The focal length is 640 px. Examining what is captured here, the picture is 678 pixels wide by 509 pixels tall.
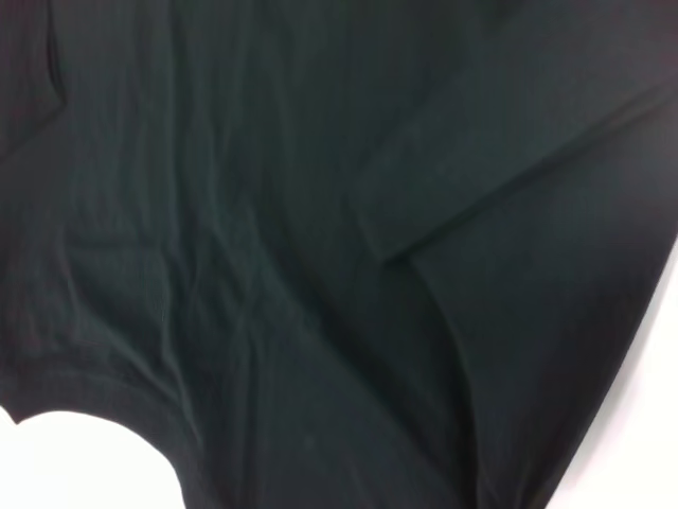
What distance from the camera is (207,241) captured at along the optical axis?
336 mm

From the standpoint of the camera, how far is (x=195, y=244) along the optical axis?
1.116ft

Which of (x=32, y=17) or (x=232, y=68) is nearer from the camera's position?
(x=232, y=68)

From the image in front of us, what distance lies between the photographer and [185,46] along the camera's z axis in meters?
0.33

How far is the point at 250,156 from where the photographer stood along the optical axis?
0.32 metres

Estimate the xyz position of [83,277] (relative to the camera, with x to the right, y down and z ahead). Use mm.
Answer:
(-155, 12, 384)

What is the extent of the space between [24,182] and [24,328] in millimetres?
93

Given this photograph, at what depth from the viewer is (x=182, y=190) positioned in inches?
13.48

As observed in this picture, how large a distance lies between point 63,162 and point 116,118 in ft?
0.18

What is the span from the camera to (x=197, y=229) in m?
0.34

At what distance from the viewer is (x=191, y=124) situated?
1.110ft

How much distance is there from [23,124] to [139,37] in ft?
0.39

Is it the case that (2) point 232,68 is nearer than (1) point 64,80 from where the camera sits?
Yes

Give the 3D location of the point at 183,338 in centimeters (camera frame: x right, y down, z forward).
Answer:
(-8.5, 4.3, 33.9)

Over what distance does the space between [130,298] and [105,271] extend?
1.08 inches

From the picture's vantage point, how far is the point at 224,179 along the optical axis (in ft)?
1.08

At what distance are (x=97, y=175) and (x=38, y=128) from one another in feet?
0.21

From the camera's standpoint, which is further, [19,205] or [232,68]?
[19,205]

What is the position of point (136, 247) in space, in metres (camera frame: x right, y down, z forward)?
(-0.118, -0.005, 0.363)

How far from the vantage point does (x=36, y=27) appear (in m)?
0.41

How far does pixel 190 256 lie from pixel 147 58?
0.11 metres
